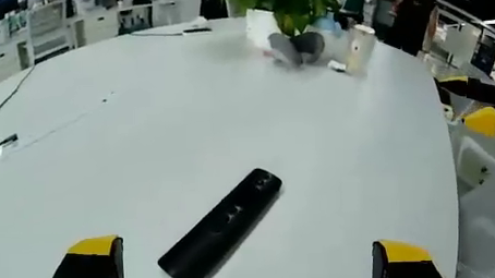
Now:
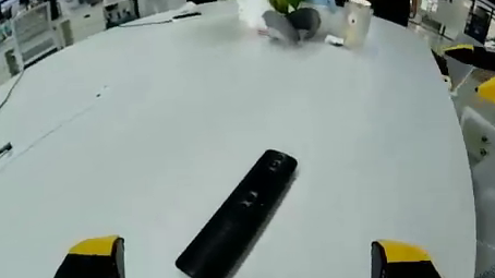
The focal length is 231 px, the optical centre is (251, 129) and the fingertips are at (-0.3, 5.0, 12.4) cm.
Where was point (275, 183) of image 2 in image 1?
[259, 200]
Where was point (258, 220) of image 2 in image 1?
[240, 231]
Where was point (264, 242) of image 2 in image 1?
[244, 250]
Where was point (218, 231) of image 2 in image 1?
[201, 239]
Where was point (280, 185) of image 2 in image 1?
[264, 202]
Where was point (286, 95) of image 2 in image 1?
[282, 116]
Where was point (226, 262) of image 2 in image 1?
[206, 266]
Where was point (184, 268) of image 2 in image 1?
[166, 268]
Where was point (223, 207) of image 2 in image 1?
[207, 217]
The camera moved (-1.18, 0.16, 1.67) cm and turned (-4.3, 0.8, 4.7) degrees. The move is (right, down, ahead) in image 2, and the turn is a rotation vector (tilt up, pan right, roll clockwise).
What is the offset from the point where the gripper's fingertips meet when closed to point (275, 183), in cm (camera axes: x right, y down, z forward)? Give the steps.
Same point in image 1: (259, 200)
Lens distortion: small
With the camera's turn undone = (259, 200) rotated by (4.3, -0.8, -4.7) degrees = (261, 181)
Disparity in x = 261 - 275 = -14 px
Pixels from centre = 261 - 251 = 10 px
Depth = (focal length · move right - pixels from centre · move ahead) / disparity = (231 · (-1.18) - 10 · 1.67) / (-14) = (-272.58 - 16.7) / (-14) = -289.28 / (-14) = 20.7 cm
Right of the camera ≈ 2.2 cm
Down from the camera ≈ 5.0 cm
Offset = (right, down, depth) - fingertips = (2.2, 5.0, 20.7) - (-0.3, 5.0, 12.4) = (2.5, 0.0, 8.3) cm
Is that point where the fingertips would close? no
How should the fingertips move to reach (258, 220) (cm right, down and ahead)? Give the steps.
Same point in image 1: (240, 231)
Lens distortion: too large to triangulate
Depth by eye ≈ 18.3 cm
Right of the camera ≈ 0.6 cm
Down from the camera ≈ 7.7 cm
Offset = (right, down, depth) - fingertips = (0.6, 7.7, 18.3) - (-0.3, 5.0, 12.4) = (0.9, 2.7, 5.9) cm
Is that point where the fingertips would close? no
